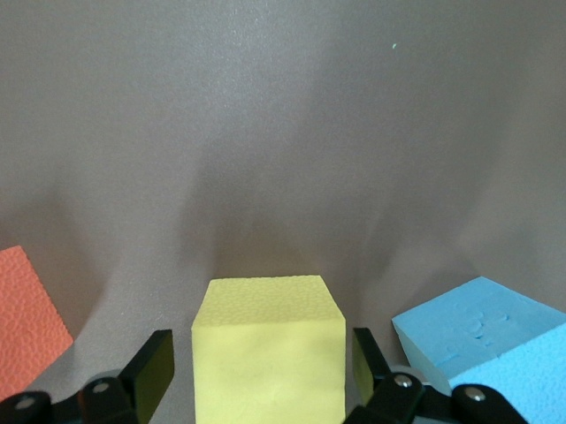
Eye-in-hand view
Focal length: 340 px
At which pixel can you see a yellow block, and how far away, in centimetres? (270, 348), 12.7 cm
